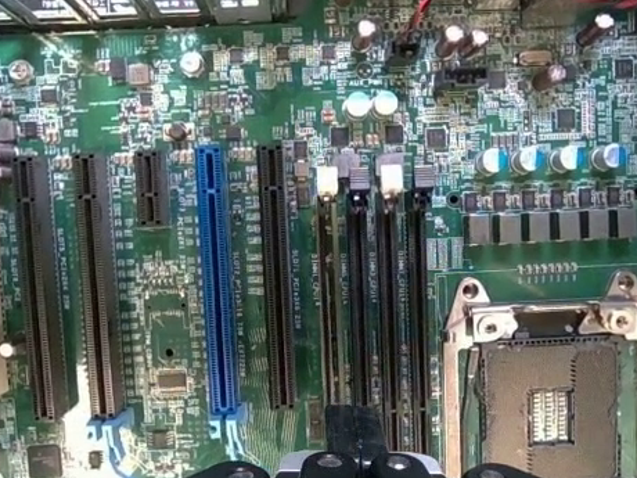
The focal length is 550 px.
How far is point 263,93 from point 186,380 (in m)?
0.105

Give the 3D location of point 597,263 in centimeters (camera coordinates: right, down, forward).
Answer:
(10.0, 0.9, 19.6)

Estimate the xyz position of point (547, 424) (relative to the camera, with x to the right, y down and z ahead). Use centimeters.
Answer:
(8.3, 6.7, 19.4)

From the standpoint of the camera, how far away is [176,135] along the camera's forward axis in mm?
188

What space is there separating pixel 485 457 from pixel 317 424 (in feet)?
0.203

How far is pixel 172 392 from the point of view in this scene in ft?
0.627

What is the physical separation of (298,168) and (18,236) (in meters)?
0.097

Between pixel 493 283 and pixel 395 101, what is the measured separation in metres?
0.072

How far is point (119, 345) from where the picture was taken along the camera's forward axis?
0.622ft

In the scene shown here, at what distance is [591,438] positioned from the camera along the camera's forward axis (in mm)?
195

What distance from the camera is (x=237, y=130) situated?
0.190 metres

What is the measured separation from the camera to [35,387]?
0.181 metres

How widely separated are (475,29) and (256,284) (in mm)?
117

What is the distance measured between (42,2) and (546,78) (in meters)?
0.173

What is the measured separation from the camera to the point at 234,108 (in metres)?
0.191

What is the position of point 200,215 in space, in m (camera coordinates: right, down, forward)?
(-0.040, -0.008, 0.186)

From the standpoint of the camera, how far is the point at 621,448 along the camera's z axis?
0.643 feet

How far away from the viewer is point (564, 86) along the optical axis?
0.195 meters
